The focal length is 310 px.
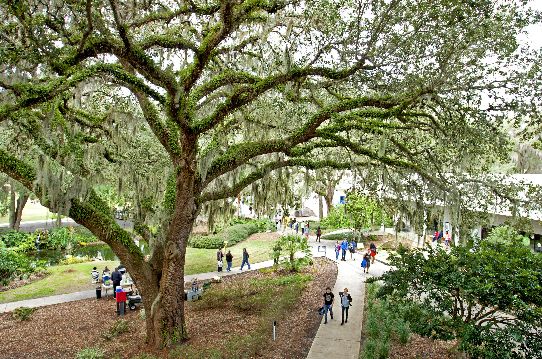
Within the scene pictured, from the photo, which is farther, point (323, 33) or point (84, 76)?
point (323, 33)

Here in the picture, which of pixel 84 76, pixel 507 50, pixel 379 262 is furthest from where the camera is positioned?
pixel 379 262

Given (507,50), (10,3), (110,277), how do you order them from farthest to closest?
(110,277) → (507,50) → (10,3)

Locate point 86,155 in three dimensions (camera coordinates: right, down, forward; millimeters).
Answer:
(-4616, -598, 7793)

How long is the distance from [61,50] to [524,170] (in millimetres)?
22253

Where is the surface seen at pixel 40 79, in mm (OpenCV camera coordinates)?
(-5087, -2217, 6883)

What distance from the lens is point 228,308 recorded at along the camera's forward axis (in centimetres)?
990

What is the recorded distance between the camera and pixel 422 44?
7773 millimetres

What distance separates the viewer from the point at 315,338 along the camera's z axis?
307 inches

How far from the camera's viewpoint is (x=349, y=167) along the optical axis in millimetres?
9039

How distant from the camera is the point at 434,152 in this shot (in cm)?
892

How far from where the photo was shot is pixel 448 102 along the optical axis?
7.86 meters

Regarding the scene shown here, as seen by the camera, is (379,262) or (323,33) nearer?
(323,33)

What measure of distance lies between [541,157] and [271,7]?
533 inches

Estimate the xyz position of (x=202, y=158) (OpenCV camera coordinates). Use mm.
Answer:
(-1601, -483, 7328)

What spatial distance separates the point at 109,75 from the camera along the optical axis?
6.95 m

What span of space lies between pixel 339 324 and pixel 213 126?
20.7ft

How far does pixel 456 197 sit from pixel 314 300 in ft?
18.7

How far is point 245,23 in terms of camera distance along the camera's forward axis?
7898 millimetres

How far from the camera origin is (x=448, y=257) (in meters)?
6.12

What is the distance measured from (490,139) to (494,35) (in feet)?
7.81

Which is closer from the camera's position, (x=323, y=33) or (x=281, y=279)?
(x=323, y=33)

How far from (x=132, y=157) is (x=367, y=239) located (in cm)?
1599
